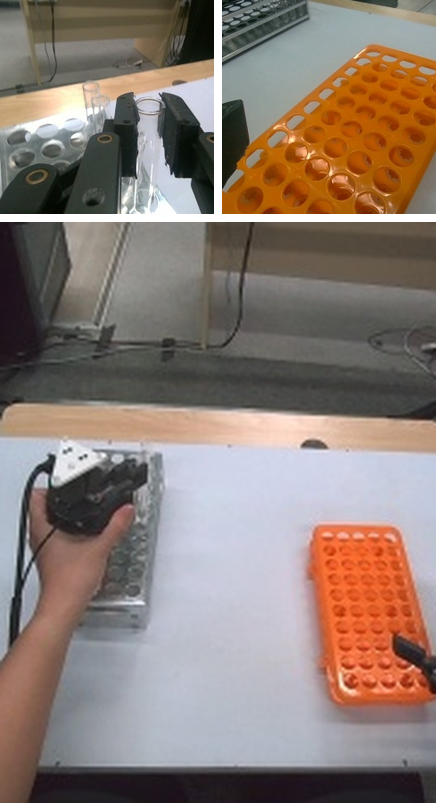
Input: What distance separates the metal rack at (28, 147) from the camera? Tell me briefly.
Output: Close to 6.5 inches.
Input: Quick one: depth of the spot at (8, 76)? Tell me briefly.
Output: Estimated at 65.8 inches.
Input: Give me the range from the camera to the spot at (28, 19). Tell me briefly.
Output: That's 50.5 inches.
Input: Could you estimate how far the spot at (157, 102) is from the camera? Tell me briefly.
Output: Roughly 4.3 inches from the viewpoint.
